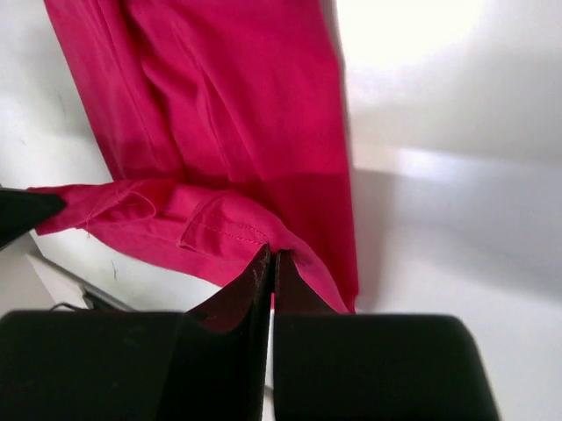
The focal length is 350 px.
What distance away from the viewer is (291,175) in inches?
7.72

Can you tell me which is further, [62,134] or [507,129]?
[62,134]

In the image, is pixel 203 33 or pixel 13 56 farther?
pixel 13 56

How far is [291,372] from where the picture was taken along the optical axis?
31 mm

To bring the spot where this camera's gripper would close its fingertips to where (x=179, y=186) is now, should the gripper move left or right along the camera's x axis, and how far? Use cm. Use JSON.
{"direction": "left", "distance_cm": 7.0}

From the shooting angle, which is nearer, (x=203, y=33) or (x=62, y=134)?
(x=203, y=33)

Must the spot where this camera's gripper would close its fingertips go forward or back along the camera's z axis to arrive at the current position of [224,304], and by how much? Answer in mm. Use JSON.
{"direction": "back", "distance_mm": 65}

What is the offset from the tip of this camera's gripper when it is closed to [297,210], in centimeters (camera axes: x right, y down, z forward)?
(1.1, -1.8, 5.4)

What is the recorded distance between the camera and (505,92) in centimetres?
13.2

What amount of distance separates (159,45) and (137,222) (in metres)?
0.12

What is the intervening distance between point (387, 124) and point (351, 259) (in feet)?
0.27

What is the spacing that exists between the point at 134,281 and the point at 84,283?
19.0 cm

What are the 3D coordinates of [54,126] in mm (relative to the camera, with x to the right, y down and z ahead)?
(-243, -84, 353)

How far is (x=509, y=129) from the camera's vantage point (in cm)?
13.7

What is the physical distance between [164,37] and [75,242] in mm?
409

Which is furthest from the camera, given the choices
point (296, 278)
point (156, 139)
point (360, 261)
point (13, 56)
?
point (13, 56)

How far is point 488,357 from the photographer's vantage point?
19.8 cm

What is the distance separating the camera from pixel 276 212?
21.1 centimetres

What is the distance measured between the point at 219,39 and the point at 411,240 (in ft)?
0.49

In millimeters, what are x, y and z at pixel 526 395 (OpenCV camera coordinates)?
(137, 108, 197)

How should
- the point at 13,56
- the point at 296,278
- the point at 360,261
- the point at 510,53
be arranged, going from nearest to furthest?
the point at 296,278 < the point at 510,53 < the point at 360,261 < the point at 13,56

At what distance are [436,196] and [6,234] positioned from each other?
28.8 centimetres

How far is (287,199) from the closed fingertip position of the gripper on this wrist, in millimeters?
59

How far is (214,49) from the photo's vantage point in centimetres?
18.1

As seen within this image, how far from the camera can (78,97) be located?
0.982 feet

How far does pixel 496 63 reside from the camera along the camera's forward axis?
0.423 feet

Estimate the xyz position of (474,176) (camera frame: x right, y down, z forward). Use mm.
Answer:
(83, -14, 153)
